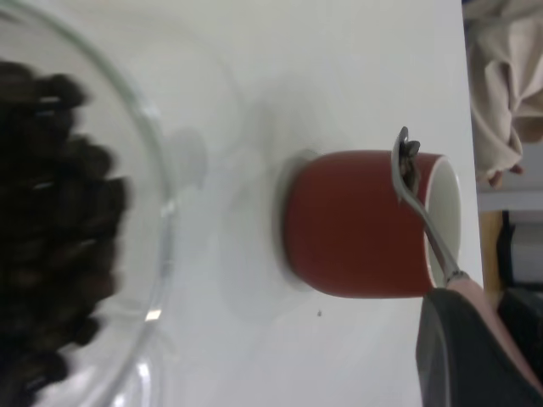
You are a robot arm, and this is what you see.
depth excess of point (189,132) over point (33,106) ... 0.139 m
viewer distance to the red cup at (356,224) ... 0.276 m
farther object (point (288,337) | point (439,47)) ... point (439,47)
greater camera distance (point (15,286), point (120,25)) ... point (120,25)
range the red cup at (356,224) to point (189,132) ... 0.099 m
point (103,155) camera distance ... 0.120 m
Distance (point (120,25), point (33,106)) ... 0.119 m
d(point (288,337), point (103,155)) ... 0.225 m
